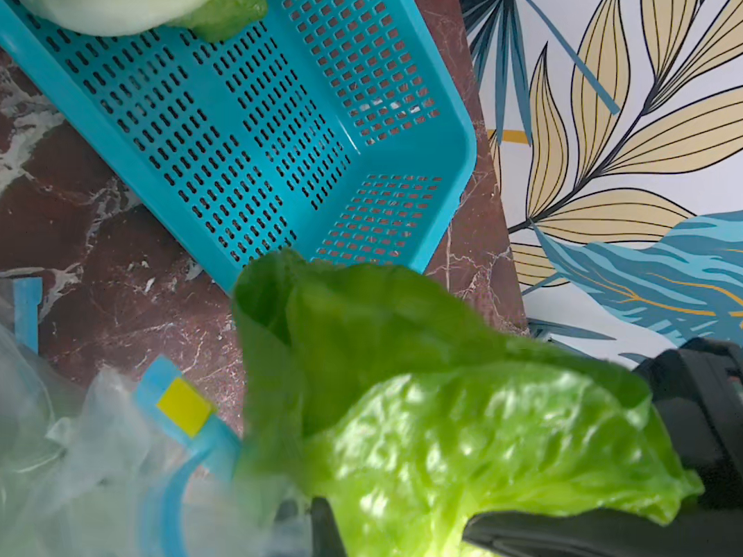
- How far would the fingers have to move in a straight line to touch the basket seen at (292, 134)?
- 35.7 centimeters
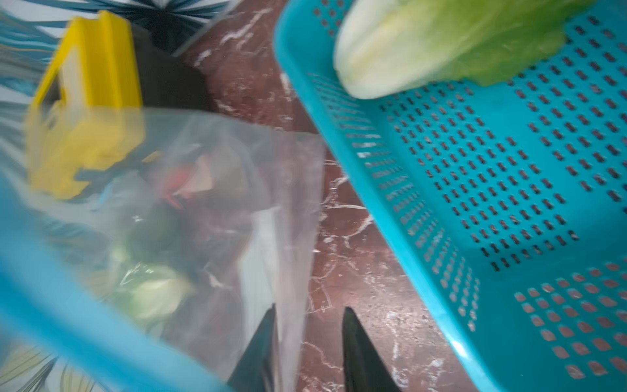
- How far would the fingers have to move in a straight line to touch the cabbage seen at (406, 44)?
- 21.2 centimeters
